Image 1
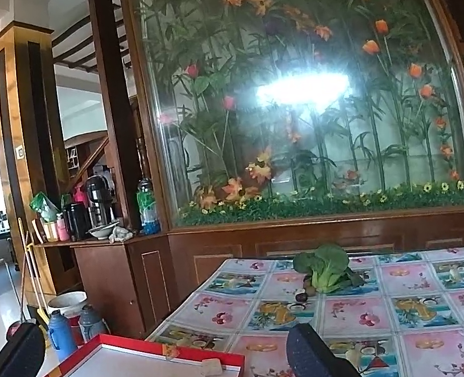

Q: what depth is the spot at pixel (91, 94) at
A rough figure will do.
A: 16 feet
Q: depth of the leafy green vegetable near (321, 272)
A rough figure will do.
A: 2 feet
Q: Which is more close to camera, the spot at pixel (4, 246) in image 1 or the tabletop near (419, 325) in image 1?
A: the tabletop near (419, 325) in image 1
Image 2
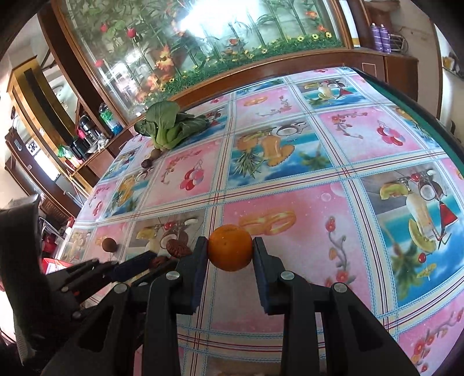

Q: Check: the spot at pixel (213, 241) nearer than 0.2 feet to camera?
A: no
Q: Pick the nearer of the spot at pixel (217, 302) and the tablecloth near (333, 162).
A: the spot at pixel (217, 302)
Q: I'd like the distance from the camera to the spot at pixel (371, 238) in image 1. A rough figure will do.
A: 5 feet
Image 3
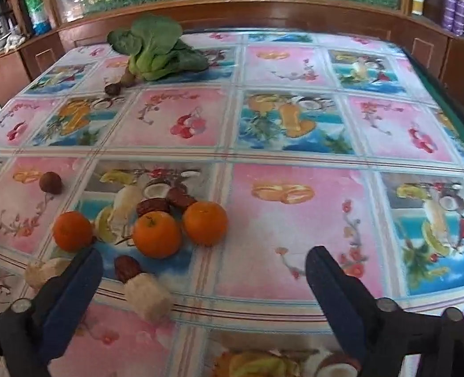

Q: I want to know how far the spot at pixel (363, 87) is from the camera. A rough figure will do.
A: 1 foot
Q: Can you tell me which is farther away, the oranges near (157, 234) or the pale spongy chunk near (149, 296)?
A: the oranges
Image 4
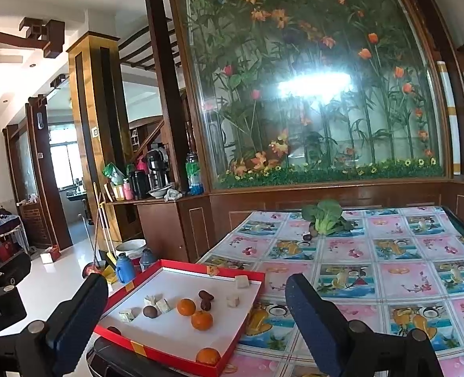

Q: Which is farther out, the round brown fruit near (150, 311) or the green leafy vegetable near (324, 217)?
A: the green leafy vegetable
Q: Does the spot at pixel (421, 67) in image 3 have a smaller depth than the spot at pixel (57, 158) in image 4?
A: yes
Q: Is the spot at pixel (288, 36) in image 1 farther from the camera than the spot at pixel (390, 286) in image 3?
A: yes
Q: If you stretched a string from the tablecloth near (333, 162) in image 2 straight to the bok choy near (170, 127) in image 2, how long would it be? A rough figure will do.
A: 1 foot
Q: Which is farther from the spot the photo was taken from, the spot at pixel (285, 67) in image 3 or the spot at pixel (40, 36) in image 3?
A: the spot at pixel (40, 36) in image 3
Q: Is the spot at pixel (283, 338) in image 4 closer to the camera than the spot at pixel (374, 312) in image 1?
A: yes
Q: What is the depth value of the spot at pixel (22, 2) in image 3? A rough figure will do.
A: 3 feet
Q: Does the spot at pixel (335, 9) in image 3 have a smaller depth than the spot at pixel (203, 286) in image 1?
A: no
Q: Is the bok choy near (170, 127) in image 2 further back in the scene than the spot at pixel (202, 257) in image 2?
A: yes
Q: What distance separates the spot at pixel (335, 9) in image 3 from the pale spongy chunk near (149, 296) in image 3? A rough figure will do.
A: 4 feet
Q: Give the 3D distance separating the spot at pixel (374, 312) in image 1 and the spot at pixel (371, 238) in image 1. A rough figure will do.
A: 3 feet
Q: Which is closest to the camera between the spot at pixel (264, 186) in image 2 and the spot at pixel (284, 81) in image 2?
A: the spot at pixel (264, 186) in image 2
